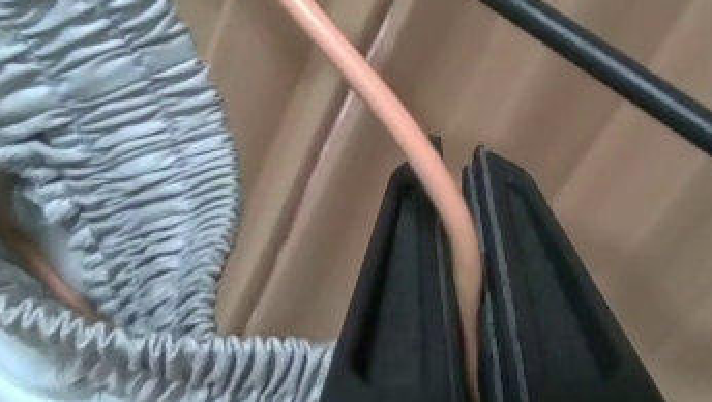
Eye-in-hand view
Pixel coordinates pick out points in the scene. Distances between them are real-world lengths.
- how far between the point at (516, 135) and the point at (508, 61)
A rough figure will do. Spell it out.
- Eight centimetres.
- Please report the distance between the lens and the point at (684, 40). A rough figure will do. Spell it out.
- Sixty-two centimetres.
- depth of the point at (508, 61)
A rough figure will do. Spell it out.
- Seventy-one centimetres.
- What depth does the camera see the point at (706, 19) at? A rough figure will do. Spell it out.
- Sixty-one centimetres.
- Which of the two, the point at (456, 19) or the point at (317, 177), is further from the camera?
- The point at (317, 177).
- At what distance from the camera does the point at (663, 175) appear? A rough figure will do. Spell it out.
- Sixty-eight centimetres.
